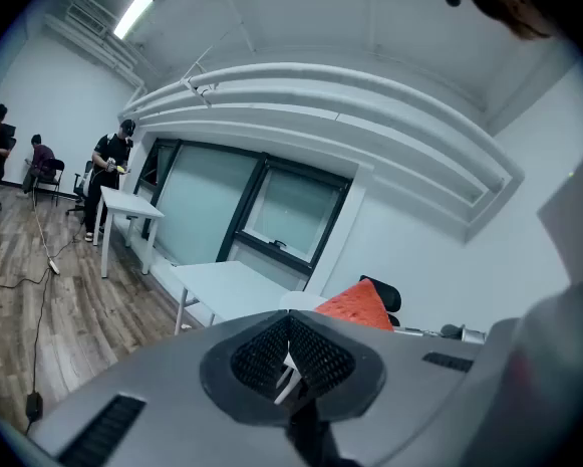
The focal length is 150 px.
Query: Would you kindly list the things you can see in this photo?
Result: I can see a gripper, white tables, chairs, windows, people, cables on the floor, overhead pipes, a ceiling light and an orange-red object.
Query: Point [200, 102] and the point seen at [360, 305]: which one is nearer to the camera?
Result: The point seen at [360, 305].
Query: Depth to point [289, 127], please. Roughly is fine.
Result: 1.2 metres.
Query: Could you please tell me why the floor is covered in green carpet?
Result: It isn't; the floor looks like wood planks.
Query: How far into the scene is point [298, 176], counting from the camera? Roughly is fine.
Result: 1.4 metres.
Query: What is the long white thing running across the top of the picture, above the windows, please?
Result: It looks like a set of white pipes running along the wall.
